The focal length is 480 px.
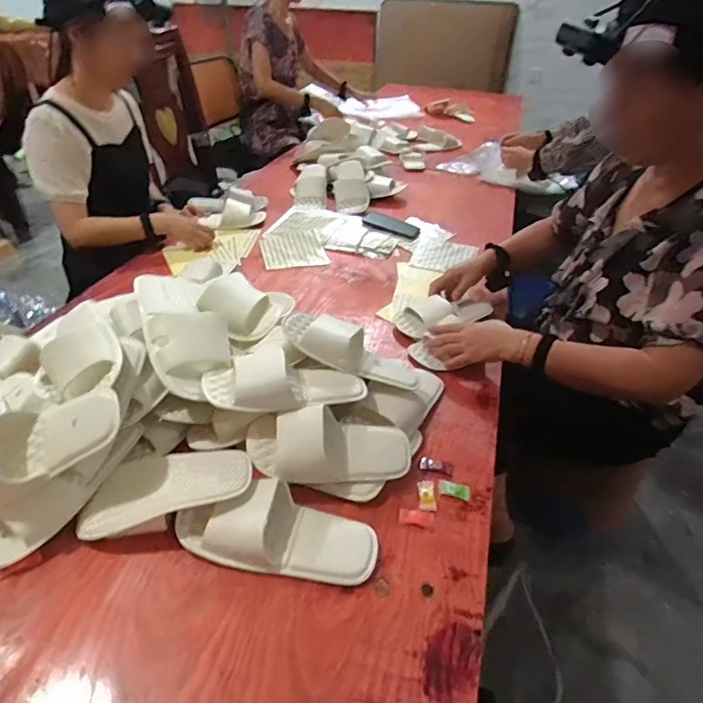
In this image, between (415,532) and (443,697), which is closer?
(443,697)

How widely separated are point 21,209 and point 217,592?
8.352ft

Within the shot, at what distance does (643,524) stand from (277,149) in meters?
1.711

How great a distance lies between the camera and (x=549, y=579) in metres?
1.043

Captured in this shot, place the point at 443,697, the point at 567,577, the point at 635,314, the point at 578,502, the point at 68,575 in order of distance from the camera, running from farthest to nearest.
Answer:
the point at 578,502
the point at 567,577
the point at 635,314
the point at 68,575
the point at 443,697

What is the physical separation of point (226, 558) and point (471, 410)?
0.438 metres

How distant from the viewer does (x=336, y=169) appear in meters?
1.404

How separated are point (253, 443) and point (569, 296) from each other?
615 mm

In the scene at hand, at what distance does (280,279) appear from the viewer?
1089 millimetres

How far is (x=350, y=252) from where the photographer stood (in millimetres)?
1188

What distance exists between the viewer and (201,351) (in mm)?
700

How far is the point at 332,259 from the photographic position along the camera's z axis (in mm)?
1152

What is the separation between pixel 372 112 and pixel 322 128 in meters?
0.652

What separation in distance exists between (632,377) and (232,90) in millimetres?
1985

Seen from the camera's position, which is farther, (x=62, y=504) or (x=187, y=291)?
(x=187, y=291)

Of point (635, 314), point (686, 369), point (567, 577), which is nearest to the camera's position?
point (686, 369)

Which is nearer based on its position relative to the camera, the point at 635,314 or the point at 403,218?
the point at 635,314

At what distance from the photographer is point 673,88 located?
585 mm

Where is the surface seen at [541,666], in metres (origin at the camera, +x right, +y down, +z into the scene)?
(0.371, 0.613, 0.933)

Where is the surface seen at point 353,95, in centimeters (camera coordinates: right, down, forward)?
(0.9, -111.3, 208.5)

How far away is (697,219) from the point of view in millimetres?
677

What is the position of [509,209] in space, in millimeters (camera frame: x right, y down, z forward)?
(452, -408, 1376)

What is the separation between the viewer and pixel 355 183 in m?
1.383
